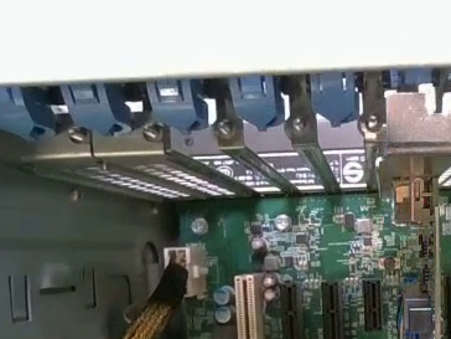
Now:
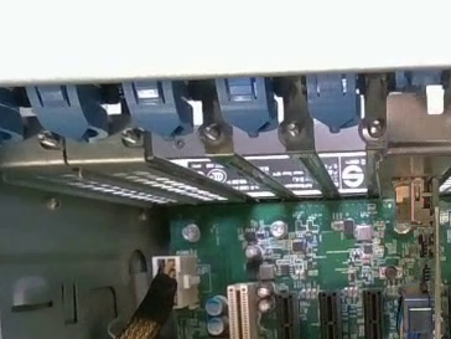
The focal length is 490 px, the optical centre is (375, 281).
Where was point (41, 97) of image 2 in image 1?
[74, 95]
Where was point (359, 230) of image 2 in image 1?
[360, 223]
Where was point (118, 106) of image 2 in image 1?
[140, 104]
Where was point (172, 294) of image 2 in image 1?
[183, 283]
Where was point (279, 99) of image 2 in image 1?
[285, 97]
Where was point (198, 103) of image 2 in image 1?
[213, 101]
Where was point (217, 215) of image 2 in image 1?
[224, 209]
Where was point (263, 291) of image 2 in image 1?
[268, 281]
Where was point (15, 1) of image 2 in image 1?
[62, 12]
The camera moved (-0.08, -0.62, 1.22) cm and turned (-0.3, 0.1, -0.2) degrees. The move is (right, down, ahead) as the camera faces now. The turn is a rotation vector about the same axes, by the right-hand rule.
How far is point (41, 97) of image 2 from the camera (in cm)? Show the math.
Match in image 1: (74, 95)
Lens distortion: too large to triangulate
Estimated depth ≈ 10.5 cm
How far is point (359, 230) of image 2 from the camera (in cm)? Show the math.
Match in image 1: (360, 223)
Lens distortion: small
With the camera's turn undone = (360, 223) rotated by (0.3, -0.1, 0.2) degrees = (359, 220)
Disparity in y = 220 - 230 = -10 px
Pixels from centre = 220 - 281 = -61 px
Depth = (focal length · move down - pixels from centre · move ahead) / disparity = (490 · (-0.62) - (-61) · 1.22) / (-10) = (-303.8 - (-74.42)) / (-10) = -229.38 / (-10) = 22.9 cm
